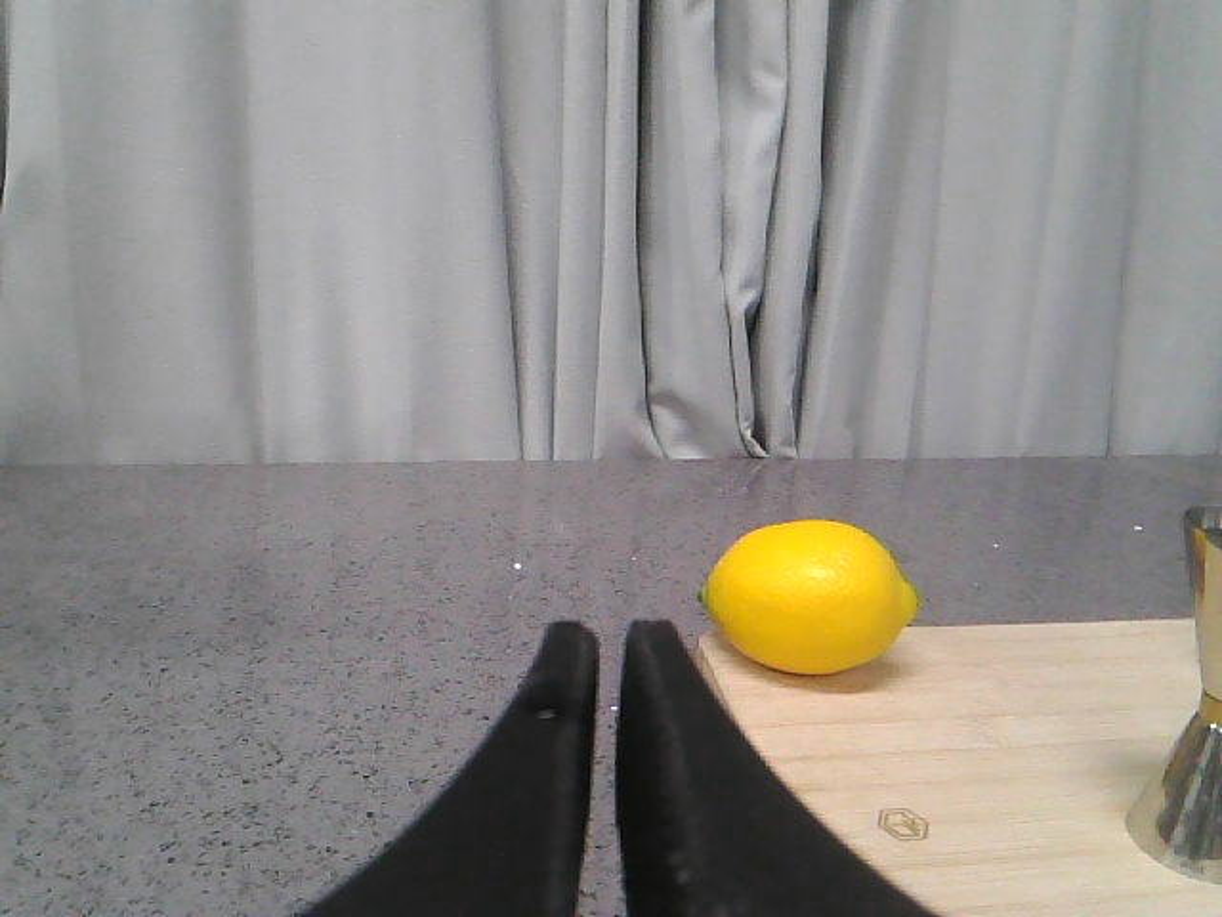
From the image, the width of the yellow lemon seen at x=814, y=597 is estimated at seven centimetres.
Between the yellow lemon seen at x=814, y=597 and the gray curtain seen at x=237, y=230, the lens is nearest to the yellow lemon.
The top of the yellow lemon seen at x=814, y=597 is eight centimetres above the counter.
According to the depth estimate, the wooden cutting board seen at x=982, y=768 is thirty-six centimetres from the camera.
